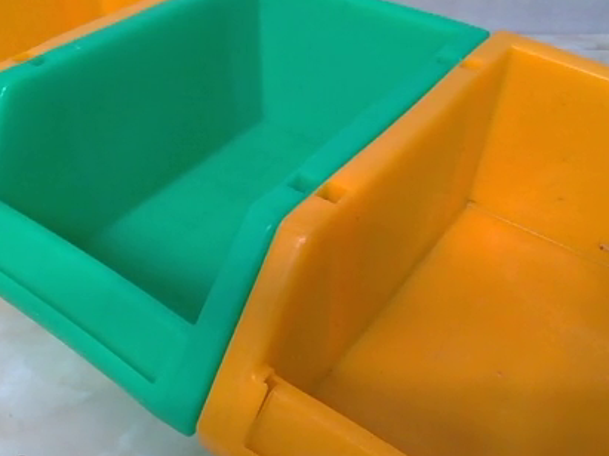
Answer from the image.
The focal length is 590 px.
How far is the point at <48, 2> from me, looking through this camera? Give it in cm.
Maybe 32.4 cm.
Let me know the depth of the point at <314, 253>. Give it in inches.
The point at <314, 253> sits about 5.9 in away.
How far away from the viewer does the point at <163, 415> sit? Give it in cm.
Depth: 16.1 cm.
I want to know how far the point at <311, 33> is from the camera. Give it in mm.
Somewhere near 273 mm.
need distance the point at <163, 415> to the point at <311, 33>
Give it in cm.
Approximately 18.6 cm.
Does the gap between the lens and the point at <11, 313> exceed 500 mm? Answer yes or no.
No
